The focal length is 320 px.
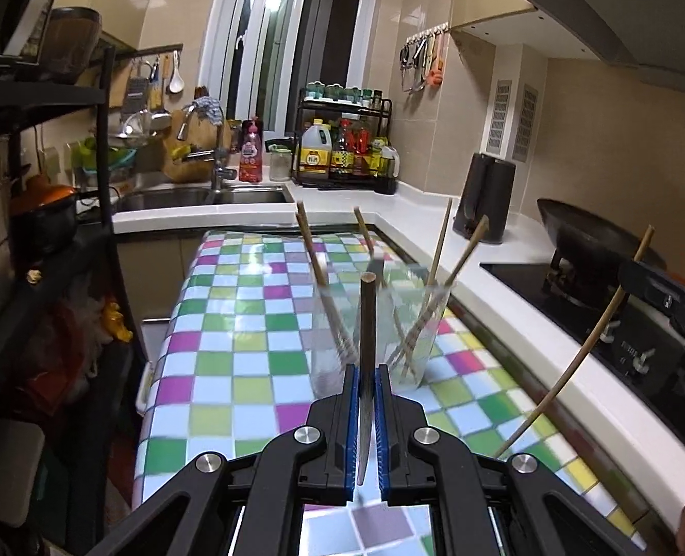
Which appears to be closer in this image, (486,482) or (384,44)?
(486,482)

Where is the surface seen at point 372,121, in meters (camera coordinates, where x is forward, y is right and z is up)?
(1.317, 0.124, 0.716)

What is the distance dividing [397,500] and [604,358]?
49.9 centimetres

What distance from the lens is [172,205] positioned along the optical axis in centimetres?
113.2

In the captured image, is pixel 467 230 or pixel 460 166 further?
pixel 460 166

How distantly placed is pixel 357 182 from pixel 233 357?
3.459 feet

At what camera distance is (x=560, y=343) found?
403 mm

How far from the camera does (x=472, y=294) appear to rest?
53.5 cm

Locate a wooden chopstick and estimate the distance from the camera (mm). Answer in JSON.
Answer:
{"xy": [367, 330], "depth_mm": 112}

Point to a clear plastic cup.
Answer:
(408,330)

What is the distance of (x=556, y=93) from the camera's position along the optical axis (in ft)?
2.61

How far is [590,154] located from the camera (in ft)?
2.38

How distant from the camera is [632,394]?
0.947ft

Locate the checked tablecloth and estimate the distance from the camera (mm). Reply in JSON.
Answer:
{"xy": [244, 350], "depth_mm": 415}

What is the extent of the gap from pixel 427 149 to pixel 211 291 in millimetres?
875

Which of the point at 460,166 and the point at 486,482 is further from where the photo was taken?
the point at 460,166

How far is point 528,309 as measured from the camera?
1.626 ft

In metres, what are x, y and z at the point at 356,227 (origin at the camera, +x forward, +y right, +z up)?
(0.962, 0.043, 0.154)

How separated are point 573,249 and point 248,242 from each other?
71.7 centimetres

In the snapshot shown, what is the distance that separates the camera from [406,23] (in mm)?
1080
